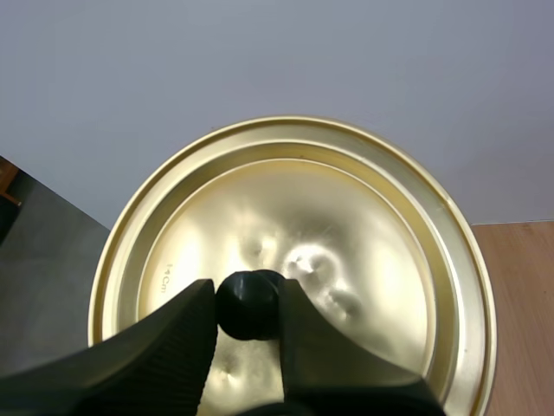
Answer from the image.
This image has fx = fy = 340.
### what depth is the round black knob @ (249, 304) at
Approximately 11.9 centimetres

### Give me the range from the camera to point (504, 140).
Approximately 35.8 centimetres

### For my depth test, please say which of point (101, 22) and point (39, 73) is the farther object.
Point (39, 73)

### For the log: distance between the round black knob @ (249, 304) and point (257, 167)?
Approximately 7.5 centimetres

